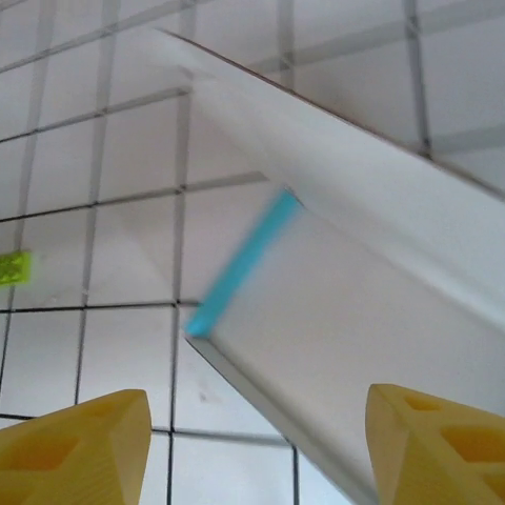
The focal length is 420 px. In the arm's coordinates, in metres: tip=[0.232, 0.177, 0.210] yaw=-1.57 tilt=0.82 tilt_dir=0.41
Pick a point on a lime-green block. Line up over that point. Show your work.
Lime-green block: pixel (3, 269)
Spot straight below the gripper: (377, 384)
Gap right in the picture: about -0.356 m
Gap up in the picture: about 0.113 m
Picture right, in the arm's axes = (cos(yaw), sin(yaw)) = (cos(-1.57), sin(-1.57)) = (0.001, -1.000)
Picture up, in the arm's axes = (-sin(yaw), cos(yaw)) = (1.000, 0.001)
Move = gap right * picture right + gap up * picture up = -0.356 * (0.001, -1.000) + 0.113 * (1.000, 0.001) = (0.113, 0.356) m
New position = tip + move = (0.232, 0.177) + (0.113, 0.356) = (0.345, 0.533) m
Length of the move = sqrt(0.113^2 + 0.356^2) = 0.374 m
Lined up before the move (within 0.02 m)? 0.374 >= 0.02, so no
